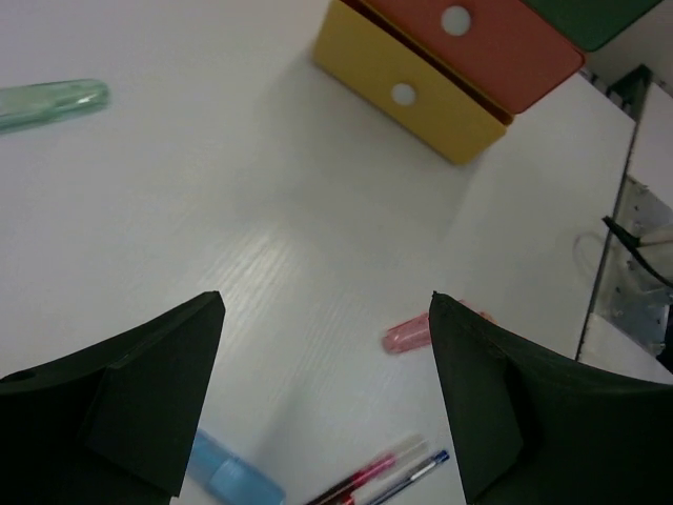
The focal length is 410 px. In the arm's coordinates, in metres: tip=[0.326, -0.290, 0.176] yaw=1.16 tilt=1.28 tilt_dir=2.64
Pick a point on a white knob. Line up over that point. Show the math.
White knob: pixel (456, 20)
Spot straight below the gripper: (260, 362)
Offset right in the picture ≈ 0.111 m
Offset up in the picture ≈ 0.235 m
Picture right, in the arm's axes = (cos(yaw), sin(yaw)) = (cos(1.16), sin(1.16)) = (0.399, 0.917)
Picture up, in the arm's axes = (-sin(yaw), cos(yaw)) = (-0.917, 0.399)
Move = offset right · picture right + offset up · picture up = 0.111 · (0.399, 0.917) + 0.235 · (-0.917, 0.399) = (-0.171, 0.196) m
Target = tip + move = (0.326, -0.290) + (-0.171, 0.196) = (0.155, -0.094) m
Length of the move = √((-0.171)² + 0.196²) = 0.260 m
Lined up before moving (within 0.02 m)? 0.260 ≥ 0.02, so no
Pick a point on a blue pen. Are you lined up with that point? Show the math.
Blue pen: pixel (433, 462)
Spot straight below the gripper: (260, 362)
Offset right in the picture ≈ 0.138 m
Offset up in the picture ≈ -0.069 m
Picture right, in the arm's axes = (cos(yaw), sin(yaw)) = (cos(1.16), sin(1.16)) = (0.399, 0.917)
Picture up, in the arm's axes = (-sin(yaw), cos(yaw)) = (-0.917, 0.399)
Move = offset right · picture right + offset up · picture up = 0.138 · (0.399, 0.917) + (-0.069) · (-0.917, 0.399) = (0.118, 0.099) m
Target = tip + move = (0.326, -0.290) + (0.118, 0.099) = (0.444, -0.191) m
Length of the move = √(0.118² + 0.099²) = 0.154 m
Lined up (within 0.02 m)? 0.154 ≥ 0.02, so no
